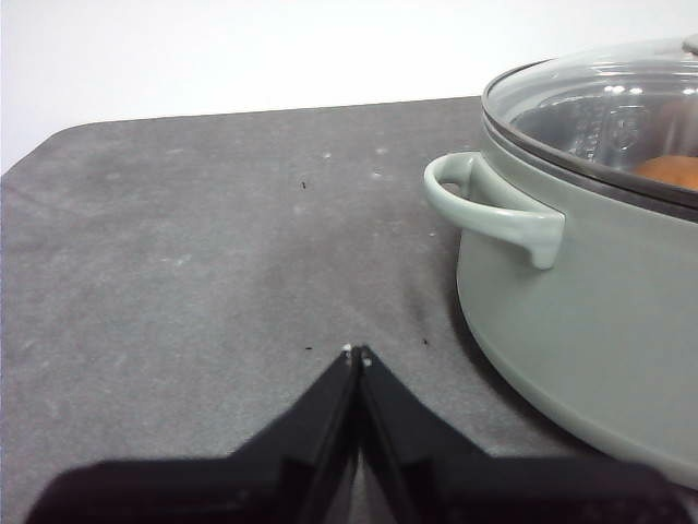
Question: Pixel (630, 185) vs pixel (526, 292): is the first one farther from the camera? (Y/N)
Answer: N

Question: Is distance camera to pixel (586, 215) smaller than 400 mm? (Y/N)
Answer: Y

Question: Where along the depth axis is pixel (582, 187), counting from the camera (millimeters)?
Answer: 181

Question: what depth is pixel (384, 226) at
Report lengths in millimeters.
Answer: 430

